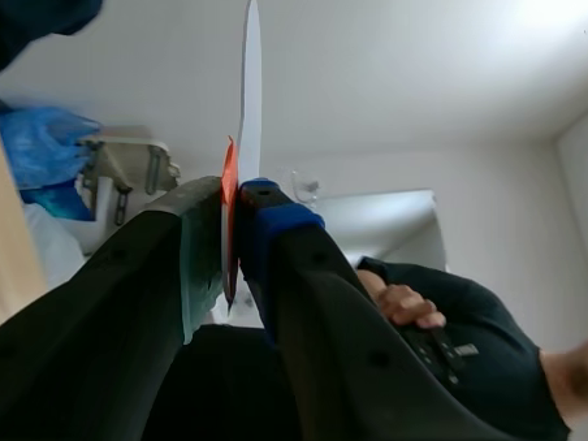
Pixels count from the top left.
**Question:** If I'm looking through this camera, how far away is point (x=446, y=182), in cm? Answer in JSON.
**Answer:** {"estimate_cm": 263.1}

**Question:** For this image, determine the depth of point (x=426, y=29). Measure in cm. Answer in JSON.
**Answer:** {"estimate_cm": 160.9}

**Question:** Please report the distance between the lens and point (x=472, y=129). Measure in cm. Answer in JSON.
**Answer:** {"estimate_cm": 243.6}

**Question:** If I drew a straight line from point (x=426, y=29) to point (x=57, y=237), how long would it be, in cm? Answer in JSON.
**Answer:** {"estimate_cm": 162.3}

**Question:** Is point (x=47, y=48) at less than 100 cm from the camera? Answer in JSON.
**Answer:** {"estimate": false}

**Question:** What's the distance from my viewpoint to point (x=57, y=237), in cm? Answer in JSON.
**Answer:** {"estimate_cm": 207.1}

